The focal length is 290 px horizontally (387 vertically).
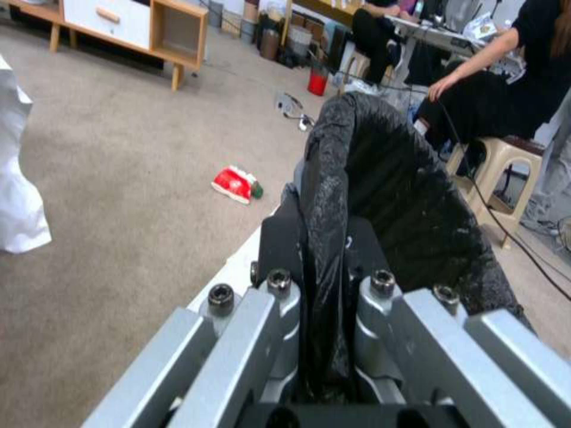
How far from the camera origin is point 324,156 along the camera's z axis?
0.122 m

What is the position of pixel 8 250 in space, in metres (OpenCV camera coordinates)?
(-0.693, 0.070, 0.708)

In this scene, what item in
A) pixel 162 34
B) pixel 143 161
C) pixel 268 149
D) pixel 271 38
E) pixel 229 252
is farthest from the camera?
pixel 271 38

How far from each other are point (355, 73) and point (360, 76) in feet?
0.347

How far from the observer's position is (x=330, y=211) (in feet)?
0.351

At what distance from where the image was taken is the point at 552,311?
1340mm

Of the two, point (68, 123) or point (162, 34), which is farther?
point (162, 34)

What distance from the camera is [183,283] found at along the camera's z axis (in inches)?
31.89

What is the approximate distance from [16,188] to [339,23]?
4.241 meters

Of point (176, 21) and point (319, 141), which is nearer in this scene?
point (319, 141)

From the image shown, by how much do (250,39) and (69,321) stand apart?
3.948 m

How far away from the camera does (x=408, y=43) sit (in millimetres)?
2607

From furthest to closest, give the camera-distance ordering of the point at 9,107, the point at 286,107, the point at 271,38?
the point at 271,38 → the point at 286,107 → the point at 9,107

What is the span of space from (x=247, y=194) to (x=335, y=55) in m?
3.369

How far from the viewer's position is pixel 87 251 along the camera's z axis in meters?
0.789

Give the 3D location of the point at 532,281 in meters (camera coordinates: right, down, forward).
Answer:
(1.284, 0.269, 1.497)

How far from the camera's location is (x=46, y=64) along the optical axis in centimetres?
154.2

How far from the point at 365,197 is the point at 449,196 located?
65mm

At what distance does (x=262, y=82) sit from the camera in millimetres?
2740

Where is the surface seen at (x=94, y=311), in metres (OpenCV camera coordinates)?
(-0.456, 0.176, 0.675)

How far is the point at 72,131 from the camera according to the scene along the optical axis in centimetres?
117.5

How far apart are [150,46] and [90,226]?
1.204 m

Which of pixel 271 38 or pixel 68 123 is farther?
pixel 271 38
